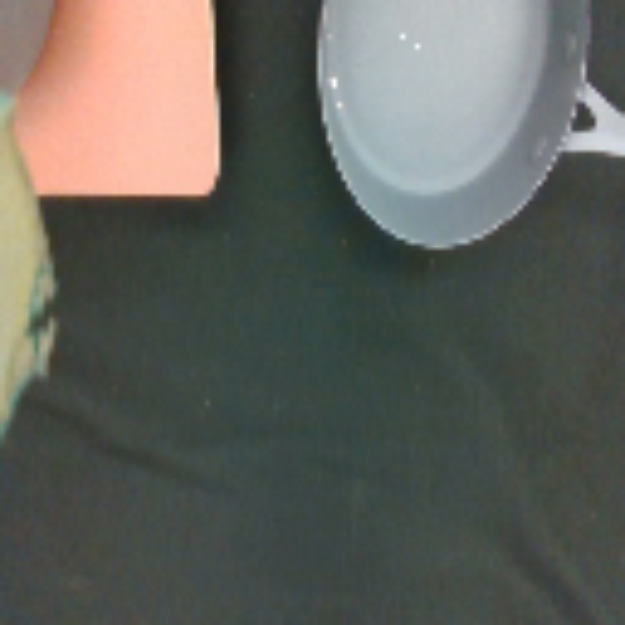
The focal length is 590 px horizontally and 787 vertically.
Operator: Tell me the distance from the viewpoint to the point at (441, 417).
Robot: Estimated at 350 millimetres.
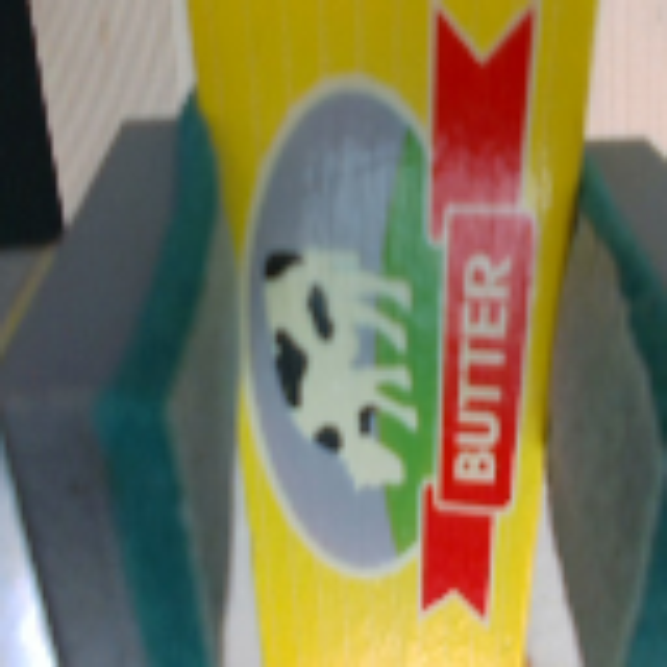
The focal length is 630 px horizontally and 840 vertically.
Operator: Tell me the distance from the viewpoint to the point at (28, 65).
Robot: Estimated at 196 millimetres.
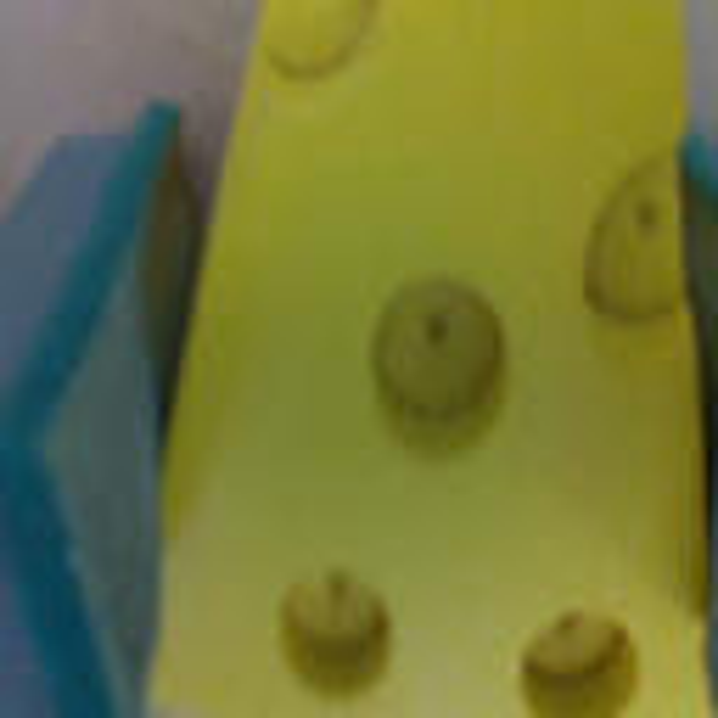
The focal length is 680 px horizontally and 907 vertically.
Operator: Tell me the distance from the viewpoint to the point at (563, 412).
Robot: Estimated at 67 millimetres.
